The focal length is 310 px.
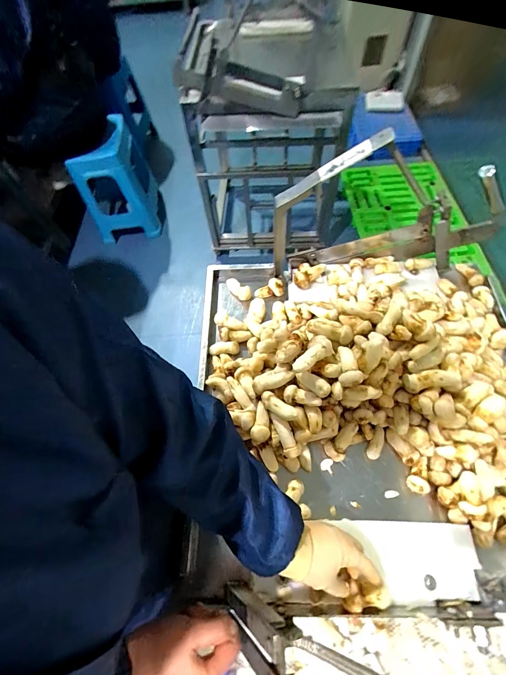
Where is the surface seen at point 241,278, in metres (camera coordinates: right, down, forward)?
(-0.027, -0.134, 0.701)

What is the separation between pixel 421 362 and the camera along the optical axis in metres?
0.48

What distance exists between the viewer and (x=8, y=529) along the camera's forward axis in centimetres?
14.4

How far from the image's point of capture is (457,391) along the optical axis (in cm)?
47.6

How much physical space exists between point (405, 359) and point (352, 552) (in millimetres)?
285

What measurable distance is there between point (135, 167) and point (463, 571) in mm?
1914

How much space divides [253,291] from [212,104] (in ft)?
2.20

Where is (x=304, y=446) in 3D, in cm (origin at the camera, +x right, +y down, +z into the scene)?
(8.5, 17.8, 50.0)

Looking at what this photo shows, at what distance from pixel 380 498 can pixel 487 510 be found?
5.50 inches

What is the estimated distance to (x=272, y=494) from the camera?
35.6 cm

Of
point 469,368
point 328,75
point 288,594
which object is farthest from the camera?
point 328,75

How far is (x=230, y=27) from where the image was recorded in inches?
38.74

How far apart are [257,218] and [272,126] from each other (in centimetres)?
52.8

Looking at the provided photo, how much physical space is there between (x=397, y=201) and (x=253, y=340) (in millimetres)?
1412

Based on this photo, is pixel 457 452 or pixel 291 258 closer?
pixel 457 452

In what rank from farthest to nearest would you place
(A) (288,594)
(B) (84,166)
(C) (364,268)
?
1. (B) (84,166)
2. (C) (364,268)
3. (A) (288,594)

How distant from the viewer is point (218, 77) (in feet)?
2.84

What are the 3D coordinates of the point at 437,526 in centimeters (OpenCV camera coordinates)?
(26.9, 27.5, 44.6)

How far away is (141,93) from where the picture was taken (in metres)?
1.82

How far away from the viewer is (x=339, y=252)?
661 mm

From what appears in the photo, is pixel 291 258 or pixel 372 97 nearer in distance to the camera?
pixel 291 258

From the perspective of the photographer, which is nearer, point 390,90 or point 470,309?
point 470,309

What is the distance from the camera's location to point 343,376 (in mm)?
448
